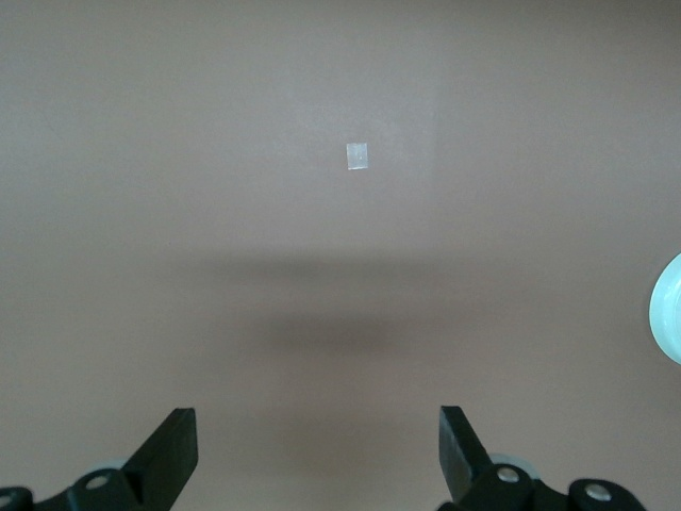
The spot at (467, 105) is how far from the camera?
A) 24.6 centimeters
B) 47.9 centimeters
B
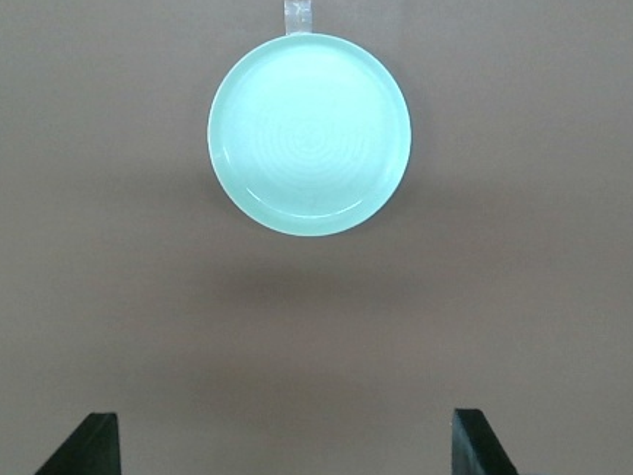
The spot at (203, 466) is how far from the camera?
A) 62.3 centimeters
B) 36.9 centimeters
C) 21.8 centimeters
A
